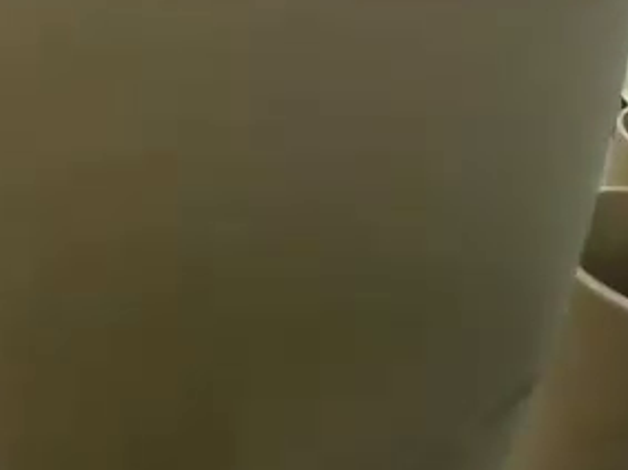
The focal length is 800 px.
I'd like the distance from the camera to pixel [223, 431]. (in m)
It's about 0.065 m away.
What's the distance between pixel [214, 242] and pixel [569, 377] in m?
Approximately 0.213 m.
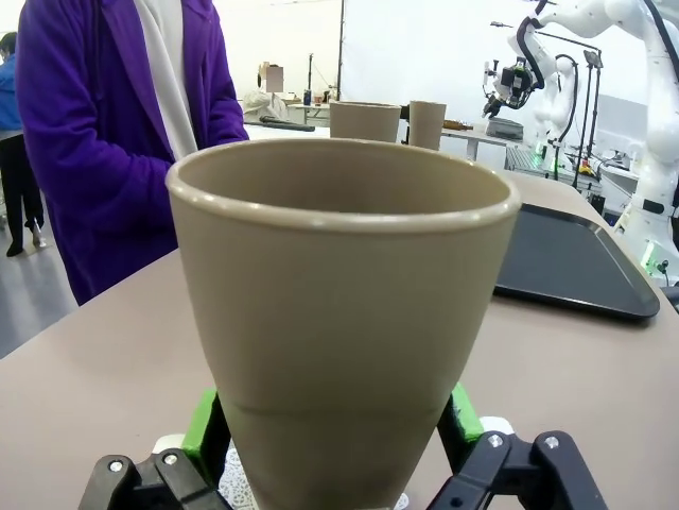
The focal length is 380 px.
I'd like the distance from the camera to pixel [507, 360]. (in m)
It's about 0.268 m away.
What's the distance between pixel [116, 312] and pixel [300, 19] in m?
Approximately 4.797 m.
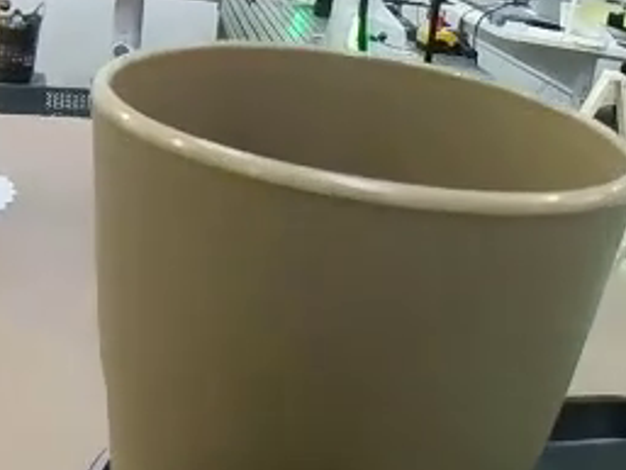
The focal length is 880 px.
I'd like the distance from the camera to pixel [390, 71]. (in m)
It's about 0.175 m away.
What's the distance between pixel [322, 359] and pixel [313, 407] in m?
Approximately 0.008 m.
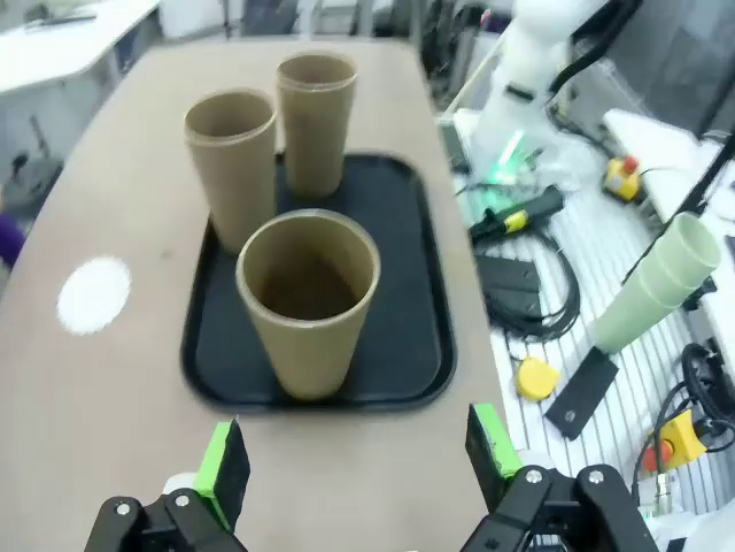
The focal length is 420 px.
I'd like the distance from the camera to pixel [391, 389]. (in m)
It's about 0.377 m away.
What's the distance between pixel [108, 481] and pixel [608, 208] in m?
Approximately 0.963 m.
